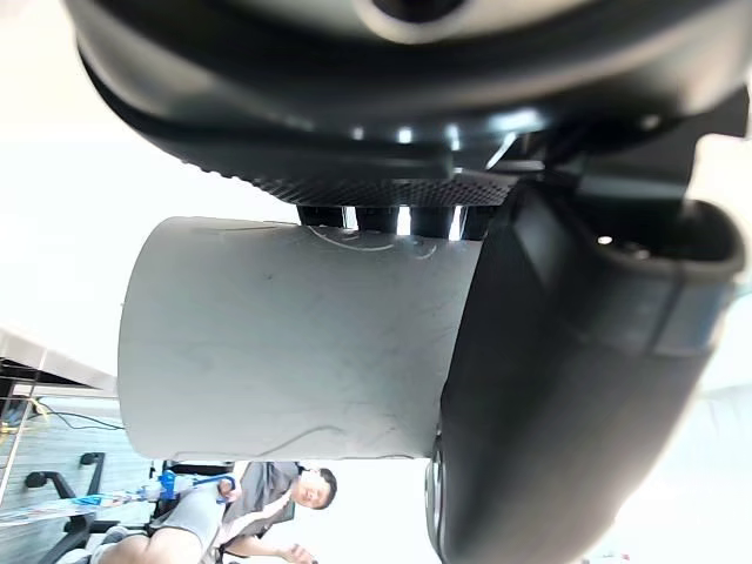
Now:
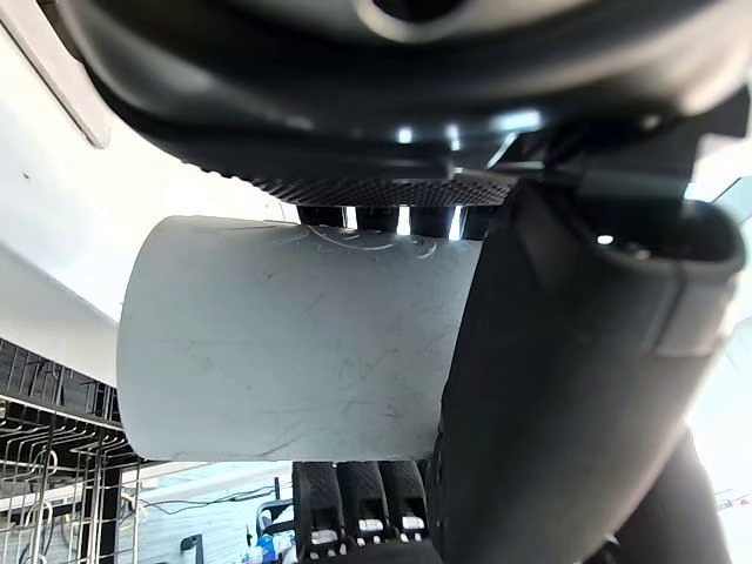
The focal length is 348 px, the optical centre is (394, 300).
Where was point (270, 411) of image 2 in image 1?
moved
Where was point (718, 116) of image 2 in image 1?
on the gripper
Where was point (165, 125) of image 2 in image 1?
on the gripper
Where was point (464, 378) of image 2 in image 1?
on the gripper
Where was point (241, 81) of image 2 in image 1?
on the gripper
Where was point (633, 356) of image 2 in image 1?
on the gripper
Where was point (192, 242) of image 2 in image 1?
moved
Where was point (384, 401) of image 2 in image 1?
moved
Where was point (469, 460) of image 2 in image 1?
on the gripper
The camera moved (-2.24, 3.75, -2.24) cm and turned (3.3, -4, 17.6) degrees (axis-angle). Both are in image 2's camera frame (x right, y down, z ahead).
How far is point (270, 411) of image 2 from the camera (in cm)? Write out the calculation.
Same point in image 1: it moved, so can't triangulate
Depth: about 8.2 cm
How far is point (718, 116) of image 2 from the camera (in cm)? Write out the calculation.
Same point in image 1: it moves with the camera, so can't triangulate
Depth: about 4.1 cm
